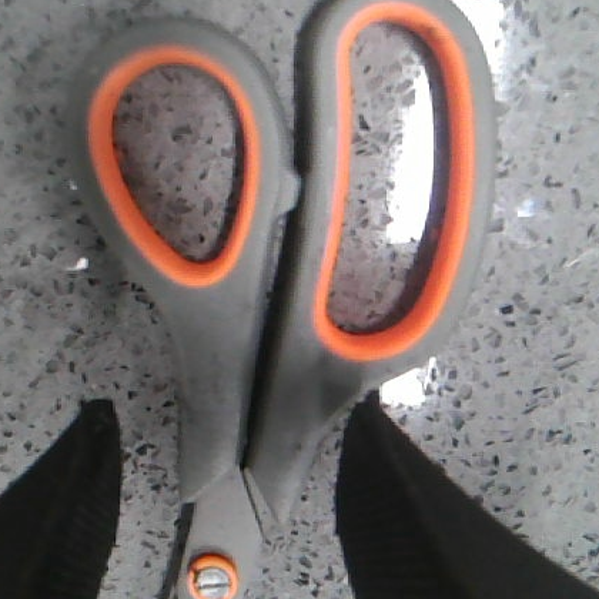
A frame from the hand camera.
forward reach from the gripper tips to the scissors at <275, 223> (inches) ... 1
